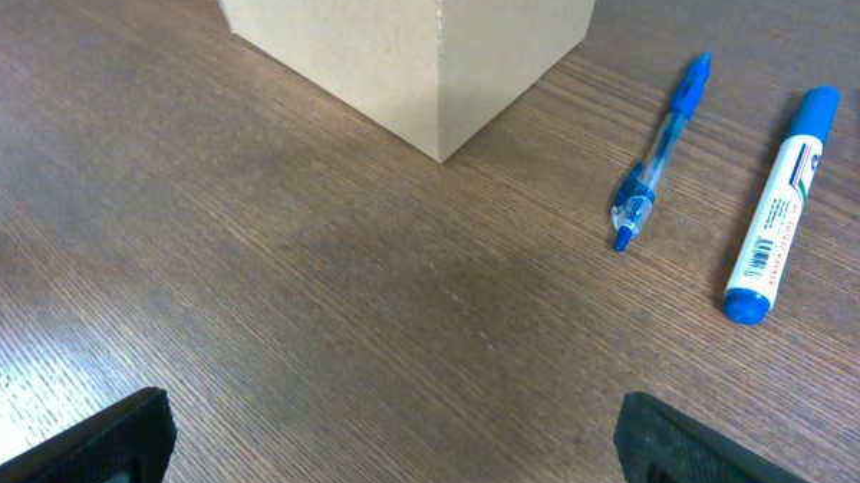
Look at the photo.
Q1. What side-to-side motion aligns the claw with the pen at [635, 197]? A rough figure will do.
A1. Right: 11 cm.

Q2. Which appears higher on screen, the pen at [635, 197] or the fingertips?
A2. The pen at [635, 197].

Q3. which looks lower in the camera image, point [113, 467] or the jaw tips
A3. Point [113, 467].

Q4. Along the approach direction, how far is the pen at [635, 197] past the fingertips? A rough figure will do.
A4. 13 cm.

